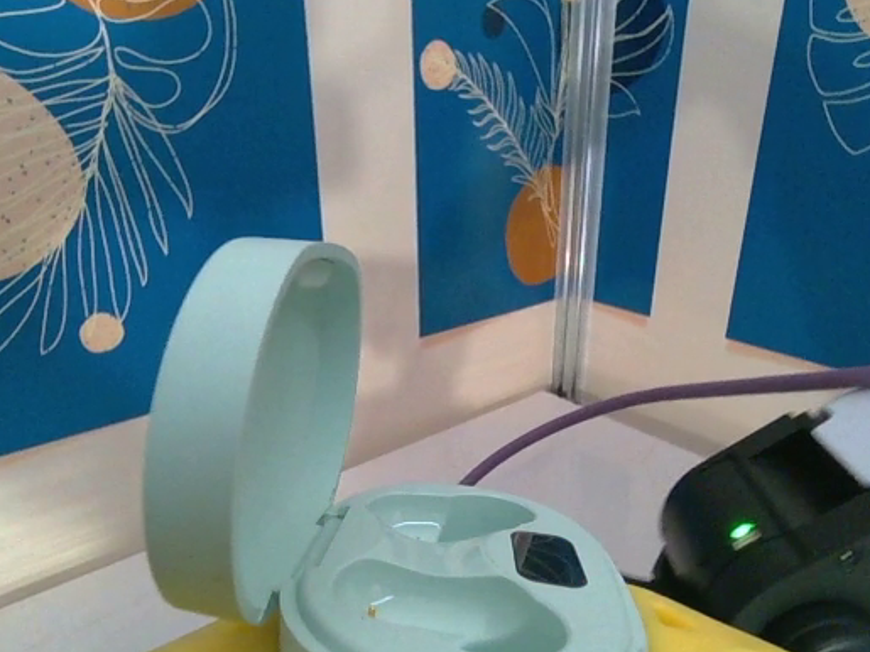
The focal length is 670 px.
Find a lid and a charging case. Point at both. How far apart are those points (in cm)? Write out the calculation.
Lid: at (281, 377), depth ≈ 8.6 cm
Charging case: at (455, 605), depth ≈ 7.1 cm
Gap across the image ≈ 3.3 cm
Depth gap = 8.6 − 7.1 = 1.5 cm
Distance = √(gap across the image² + depth gap²) = √(3.3² + 1.5²) = 3.6 cm
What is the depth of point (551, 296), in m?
0.974
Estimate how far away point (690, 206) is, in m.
0.817
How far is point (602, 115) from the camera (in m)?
0.868
